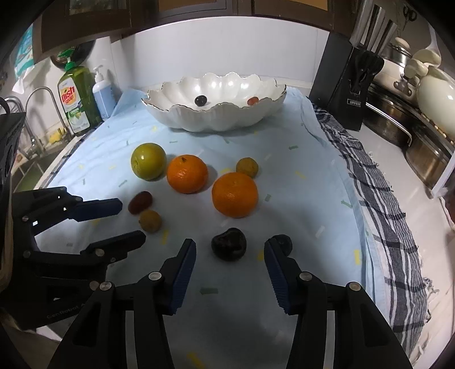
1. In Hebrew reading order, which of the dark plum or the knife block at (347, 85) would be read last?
The dark plum.
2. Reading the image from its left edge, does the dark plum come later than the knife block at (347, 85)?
No.
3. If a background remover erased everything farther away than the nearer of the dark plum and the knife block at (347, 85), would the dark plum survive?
Yes.
